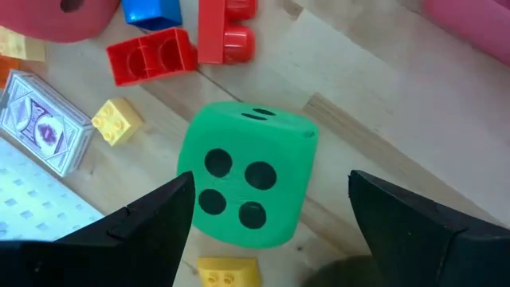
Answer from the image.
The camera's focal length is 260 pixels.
the purple-backed playing card near 41,119 horizontal offset from tool tip: Left: 22.4 cm
left/right shift for the green die near 247,155: Left: 1.4 cm
the small yellow plastic block near 225,272 horizontal side vs hand: Left
end effector approach distance the purple-backed playing card near 41,119: 15.3 cm
Up/down (gripper camera) from the tool axis to the small yellow plastic block near 225,272: Down
